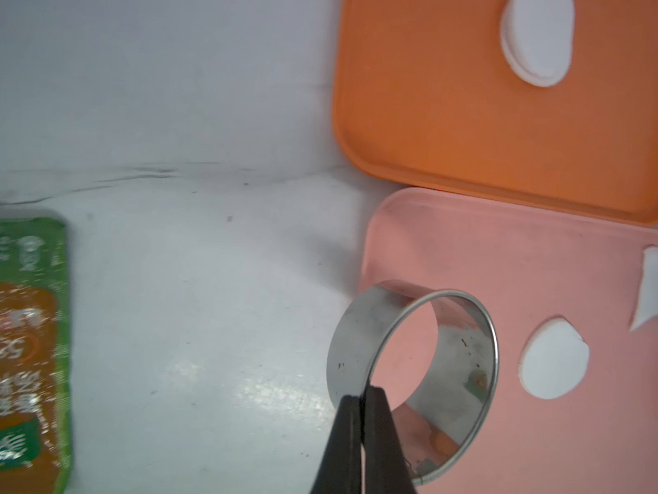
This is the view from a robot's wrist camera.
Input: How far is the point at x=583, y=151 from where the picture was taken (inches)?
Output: That's 8.5 in.
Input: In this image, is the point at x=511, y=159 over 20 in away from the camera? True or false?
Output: False
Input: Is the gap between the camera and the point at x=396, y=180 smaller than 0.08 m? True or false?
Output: False
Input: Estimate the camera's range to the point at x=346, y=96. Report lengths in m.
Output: Close to 0.175 m.
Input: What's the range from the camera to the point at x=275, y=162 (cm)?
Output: 17.2 cm.
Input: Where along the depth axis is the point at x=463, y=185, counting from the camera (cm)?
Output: Depth: 19.9 cm.
